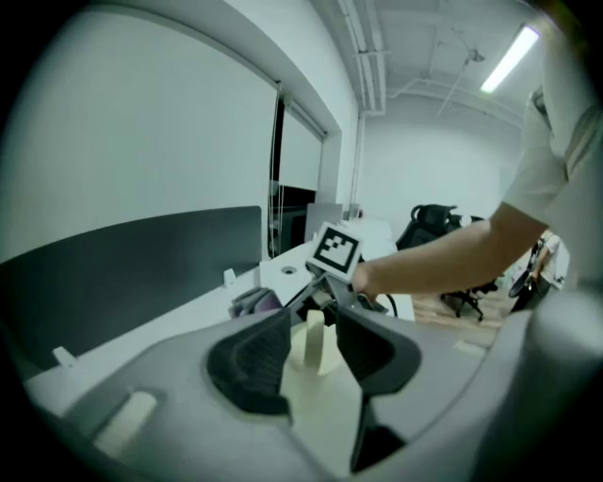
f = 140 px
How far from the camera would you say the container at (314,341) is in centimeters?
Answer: 9.4 cm
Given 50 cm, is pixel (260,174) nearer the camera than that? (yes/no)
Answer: No
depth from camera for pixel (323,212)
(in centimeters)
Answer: 103.9 cm
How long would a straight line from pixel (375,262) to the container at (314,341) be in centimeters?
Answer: 16.5 cm
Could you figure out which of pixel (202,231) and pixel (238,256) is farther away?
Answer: Pixel (238,256)
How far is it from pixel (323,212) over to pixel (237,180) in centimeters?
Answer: 63.2 cm
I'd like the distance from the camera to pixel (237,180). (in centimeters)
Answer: 59.0 cm
